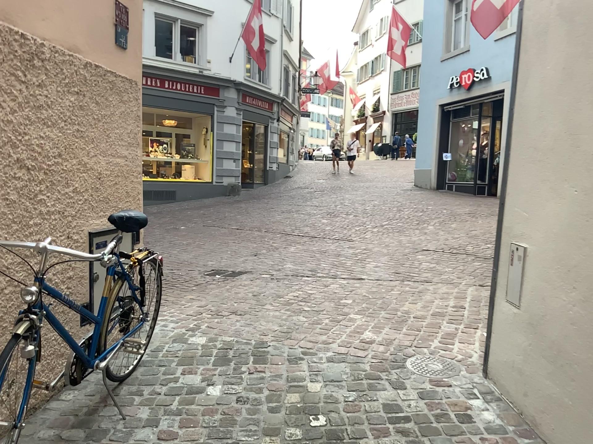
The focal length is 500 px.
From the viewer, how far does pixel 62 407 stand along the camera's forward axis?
7.78 ft

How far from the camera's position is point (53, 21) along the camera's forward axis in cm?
237

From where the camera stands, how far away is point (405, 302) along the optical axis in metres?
4.07

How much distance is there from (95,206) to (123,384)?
38.8 inches

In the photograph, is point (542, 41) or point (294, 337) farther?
point (294, 337)

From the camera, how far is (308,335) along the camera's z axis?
131 inches

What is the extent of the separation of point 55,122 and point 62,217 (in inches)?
18.4

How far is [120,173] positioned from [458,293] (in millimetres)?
2971

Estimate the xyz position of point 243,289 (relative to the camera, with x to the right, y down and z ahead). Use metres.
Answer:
(-0.44, 0.60, 4.47)

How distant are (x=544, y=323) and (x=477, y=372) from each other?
706mm

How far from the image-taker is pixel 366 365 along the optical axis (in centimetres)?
285

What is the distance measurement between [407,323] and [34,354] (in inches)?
99.7

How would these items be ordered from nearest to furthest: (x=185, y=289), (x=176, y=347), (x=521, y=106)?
1. (x=521, y=106)
2. (x=176, y=347)
3. (x=185, y=289)

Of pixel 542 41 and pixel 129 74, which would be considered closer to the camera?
pixel 542 41

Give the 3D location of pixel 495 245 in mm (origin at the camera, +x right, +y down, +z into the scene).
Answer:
(1081, 122, 2627)

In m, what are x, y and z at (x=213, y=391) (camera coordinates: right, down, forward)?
(-0.40, 0.87, 2.55)

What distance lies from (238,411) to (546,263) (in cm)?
156

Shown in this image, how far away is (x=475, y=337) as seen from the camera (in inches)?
130

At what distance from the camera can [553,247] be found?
214 centimetres

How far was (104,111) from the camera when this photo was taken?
286cm

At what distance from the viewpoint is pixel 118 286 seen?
249 centimetres

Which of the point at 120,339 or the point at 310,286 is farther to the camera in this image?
the point at 310,286

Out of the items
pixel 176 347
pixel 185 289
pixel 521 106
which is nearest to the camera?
pixel 521 106
